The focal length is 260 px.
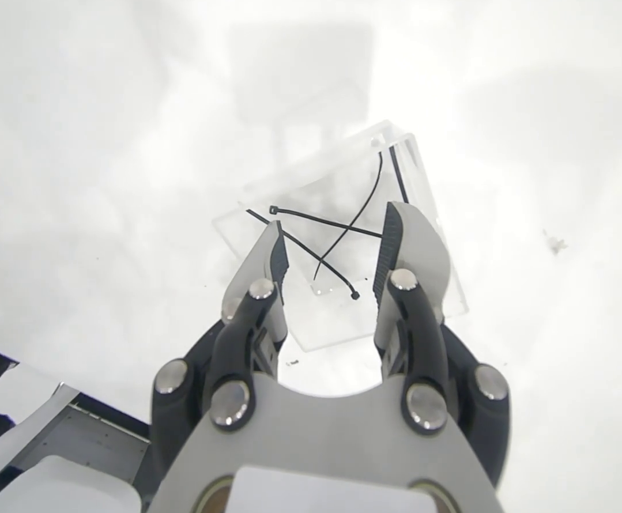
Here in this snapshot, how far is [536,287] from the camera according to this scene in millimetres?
157

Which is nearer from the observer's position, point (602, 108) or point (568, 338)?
point (602, 108)

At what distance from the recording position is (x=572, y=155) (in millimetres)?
112

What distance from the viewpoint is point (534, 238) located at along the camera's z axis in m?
0.14

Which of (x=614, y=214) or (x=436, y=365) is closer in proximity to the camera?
(x=436, y=365)

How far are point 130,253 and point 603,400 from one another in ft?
1.24

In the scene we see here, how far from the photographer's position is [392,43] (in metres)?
0.10

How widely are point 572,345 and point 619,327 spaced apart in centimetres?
3.0

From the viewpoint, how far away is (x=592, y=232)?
132 mm

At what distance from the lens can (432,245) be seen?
91mm

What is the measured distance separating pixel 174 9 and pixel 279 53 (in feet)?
0.16

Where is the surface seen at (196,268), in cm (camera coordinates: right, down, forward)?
(-7.8, 0.6, 18.6)

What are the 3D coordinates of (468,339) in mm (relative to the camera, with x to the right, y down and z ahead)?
(116, 59, 189)

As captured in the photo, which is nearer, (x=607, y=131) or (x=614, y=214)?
(x=607, y=131)

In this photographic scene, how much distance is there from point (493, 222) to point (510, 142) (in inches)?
1.75

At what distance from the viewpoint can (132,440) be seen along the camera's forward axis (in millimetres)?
635

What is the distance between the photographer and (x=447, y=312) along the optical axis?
0.18 m
